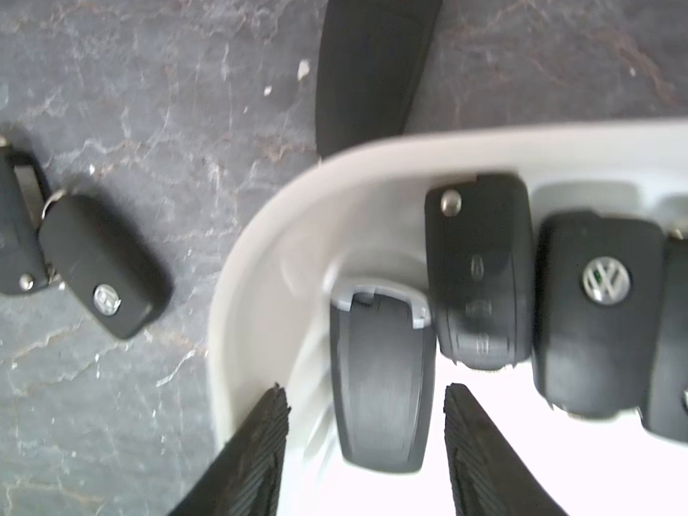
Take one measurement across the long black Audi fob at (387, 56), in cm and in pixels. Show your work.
Actual span ≈ 3.4 cm
Opposite edges: (320, 40), (425, 65)
Apparent span = √((425 − 320)² + (65 − 40)²) = 108 px
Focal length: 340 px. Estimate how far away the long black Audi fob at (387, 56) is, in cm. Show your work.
Depth = focal length × actual span / apparent span = 340 × 3.4 / 108 = 10.7 cm
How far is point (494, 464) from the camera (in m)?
0.07
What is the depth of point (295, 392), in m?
0.13
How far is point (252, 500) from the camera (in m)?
0.08
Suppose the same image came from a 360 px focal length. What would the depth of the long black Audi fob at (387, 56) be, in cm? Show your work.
Depth = focal length × actual span / apparent span = 360 × 3.4 / 108 = 11.3 cm
